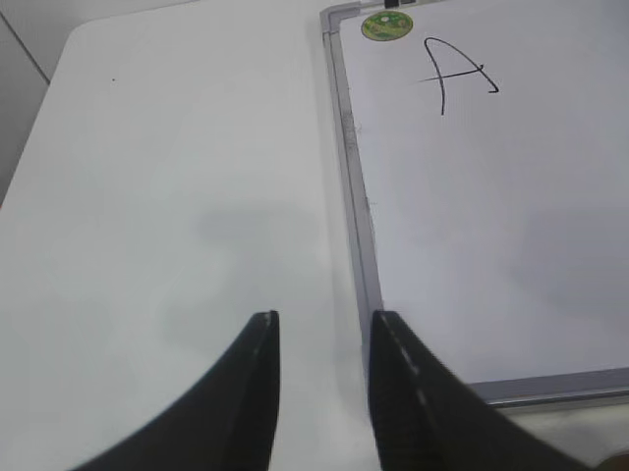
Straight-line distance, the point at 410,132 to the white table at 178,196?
around 21.2 cm
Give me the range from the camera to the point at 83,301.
around 37.7 cm
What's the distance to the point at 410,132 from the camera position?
around 42.4 cm
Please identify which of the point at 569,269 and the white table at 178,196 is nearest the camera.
the point at 569,269
